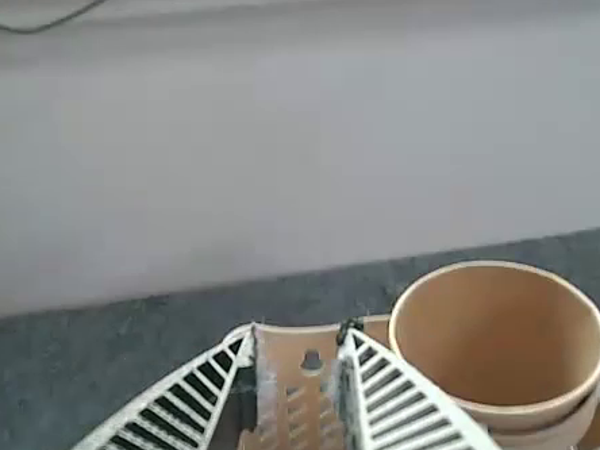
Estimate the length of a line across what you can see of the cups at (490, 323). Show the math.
Actual size ≈ 7.0 cm
Opposite edges: (430, 273), (582, 399)
Size in pixels = √((582 - 430)² + (399 - 273)²) = 197 px
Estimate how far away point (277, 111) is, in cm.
43.0
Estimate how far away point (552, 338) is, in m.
0.245
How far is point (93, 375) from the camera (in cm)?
45.9
